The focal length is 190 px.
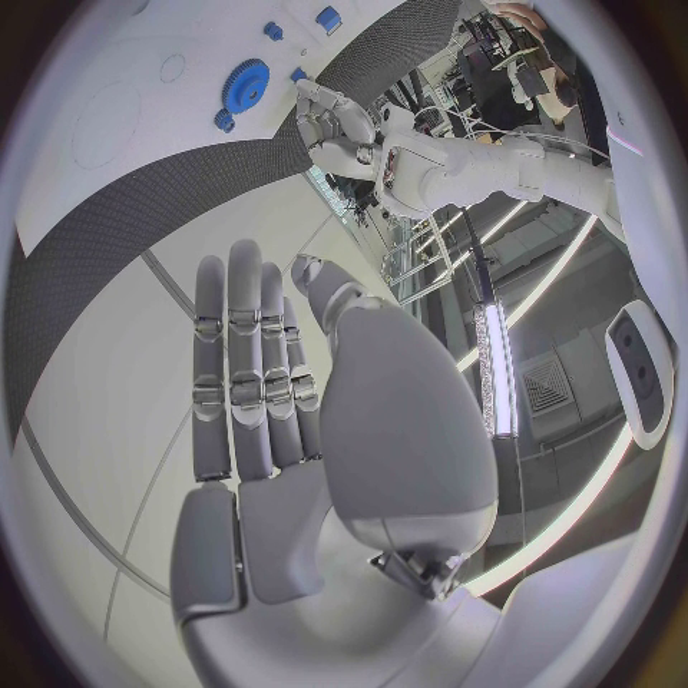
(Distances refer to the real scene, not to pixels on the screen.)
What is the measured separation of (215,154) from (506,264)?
4.235 metres

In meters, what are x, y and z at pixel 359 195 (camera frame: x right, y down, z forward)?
(0.231, -1.311, 1.898)

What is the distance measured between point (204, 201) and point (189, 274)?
802 mm

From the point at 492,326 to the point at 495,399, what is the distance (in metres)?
0.199

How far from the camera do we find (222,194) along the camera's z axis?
0.312 meters

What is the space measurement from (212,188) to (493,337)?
81.8 centimetres

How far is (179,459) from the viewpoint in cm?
81.9

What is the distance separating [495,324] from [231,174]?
2.622 feet

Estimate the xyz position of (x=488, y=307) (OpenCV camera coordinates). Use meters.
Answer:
(0.526, -0.104, 0.560)

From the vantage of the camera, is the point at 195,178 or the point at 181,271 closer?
the point at 195,178

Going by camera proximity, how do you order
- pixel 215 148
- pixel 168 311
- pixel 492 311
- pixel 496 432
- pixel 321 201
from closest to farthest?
pixel 215 148 → pixel 496 432 → pixel 492 311 → pixel 168 311 → pixel 321 201

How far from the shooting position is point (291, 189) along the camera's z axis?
3.866 ft

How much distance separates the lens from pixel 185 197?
0.708 ft

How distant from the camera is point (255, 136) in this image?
0.240 meters

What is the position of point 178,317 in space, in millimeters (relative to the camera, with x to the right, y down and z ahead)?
(-839, -114, 818)

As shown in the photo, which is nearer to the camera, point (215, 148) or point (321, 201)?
point (215, 148)

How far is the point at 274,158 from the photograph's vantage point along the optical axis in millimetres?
367

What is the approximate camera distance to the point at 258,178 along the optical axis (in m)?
0.393

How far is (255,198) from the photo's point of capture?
1.049 m

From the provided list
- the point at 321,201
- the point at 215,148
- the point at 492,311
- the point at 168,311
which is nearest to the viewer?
the point at 215,148

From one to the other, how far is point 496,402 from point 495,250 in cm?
393.7

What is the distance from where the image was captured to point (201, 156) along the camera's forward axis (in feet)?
0.601
